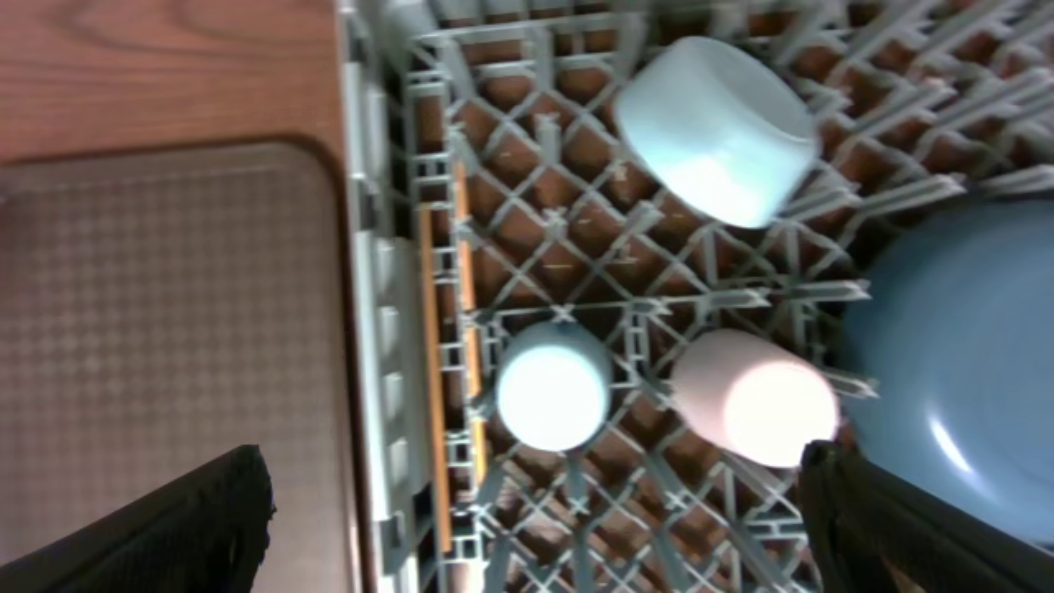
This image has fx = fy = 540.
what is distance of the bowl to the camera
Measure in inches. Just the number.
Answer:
10.3
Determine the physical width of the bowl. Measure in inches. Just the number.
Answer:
4.2
